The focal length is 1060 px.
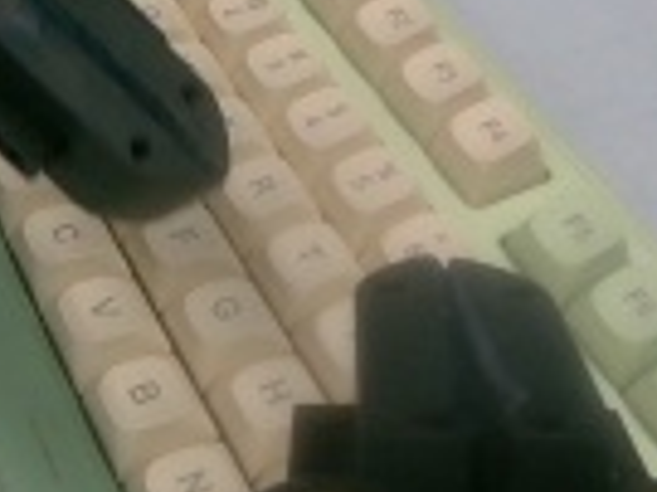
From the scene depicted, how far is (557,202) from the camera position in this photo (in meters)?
0.20

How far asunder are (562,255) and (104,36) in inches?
3.67

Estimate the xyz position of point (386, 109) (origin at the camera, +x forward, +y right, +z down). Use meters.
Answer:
(0.225, 0.012, -0.028)

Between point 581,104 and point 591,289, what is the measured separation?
10.5 centimetres

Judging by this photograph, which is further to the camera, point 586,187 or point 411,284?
point 586,187

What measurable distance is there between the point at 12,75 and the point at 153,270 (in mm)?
65

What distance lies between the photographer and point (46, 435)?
0.17 m

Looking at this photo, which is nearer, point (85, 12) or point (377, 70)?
point (85, 12)

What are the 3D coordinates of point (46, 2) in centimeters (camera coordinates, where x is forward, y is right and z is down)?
(13.6, -3.5, -3.0)

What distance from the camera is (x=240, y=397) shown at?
0.17 metres

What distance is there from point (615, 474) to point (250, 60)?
161mm

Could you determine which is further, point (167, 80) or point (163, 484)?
point (163, 484)

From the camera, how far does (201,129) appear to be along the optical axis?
5.61 inches

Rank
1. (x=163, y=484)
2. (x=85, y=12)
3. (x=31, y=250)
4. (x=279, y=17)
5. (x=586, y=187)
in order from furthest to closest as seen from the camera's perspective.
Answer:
(x=279, y=17), (x=586, y=187), (x=31, y=250), (x=163, y=484), (x=85, y=12)

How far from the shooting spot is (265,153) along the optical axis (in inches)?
8.31

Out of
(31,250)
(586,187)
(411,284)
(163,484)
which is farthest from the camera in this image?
(586,187)

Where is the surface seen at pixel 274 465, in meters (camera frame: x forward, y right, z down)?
(0.168, -0.008, 0.035)

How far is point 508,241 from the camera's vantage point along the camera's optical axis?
0.660 ft

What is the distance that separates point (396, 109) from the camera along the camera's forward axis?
22.4cm

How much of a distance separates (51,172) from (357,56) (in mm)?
105

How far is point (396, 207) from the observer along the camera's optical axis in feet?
0.66

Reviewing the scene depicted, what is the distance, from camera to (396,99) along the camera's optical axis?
224 mm

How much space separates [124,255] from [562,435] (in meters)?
0.13
